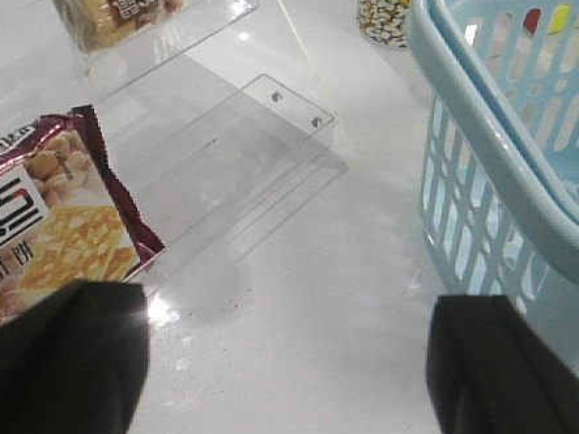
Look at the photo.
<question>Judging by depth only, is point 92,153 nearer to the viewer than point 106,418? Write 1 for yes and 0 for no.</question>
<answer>0</answer>
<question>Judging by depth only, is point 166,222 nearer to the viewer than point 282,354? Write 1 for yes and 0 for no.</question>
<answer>0</answer>
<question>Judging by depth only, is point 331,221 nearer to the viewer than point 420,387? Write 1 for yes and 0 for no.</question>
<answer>0</answer>
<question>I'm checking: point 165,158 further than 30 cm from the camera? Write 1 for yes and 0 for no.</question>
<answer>1</answer>
